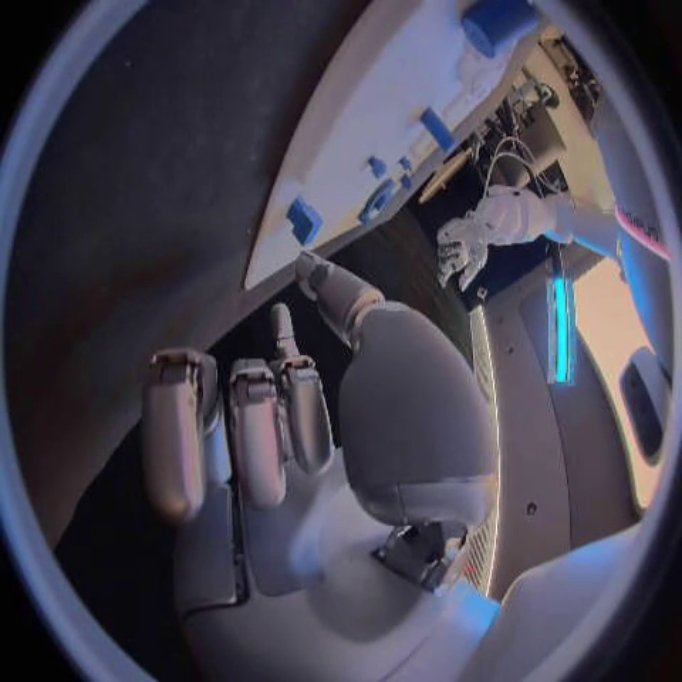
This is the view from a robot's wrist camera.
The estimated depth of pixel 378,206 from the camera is 287 mm.
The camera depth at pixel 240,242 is 126 mm.
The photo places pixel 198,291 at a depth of 122 mm.
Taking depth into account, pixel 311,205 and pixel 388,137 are 84 mm apart.
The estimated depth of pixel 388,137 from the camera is 124 mm.
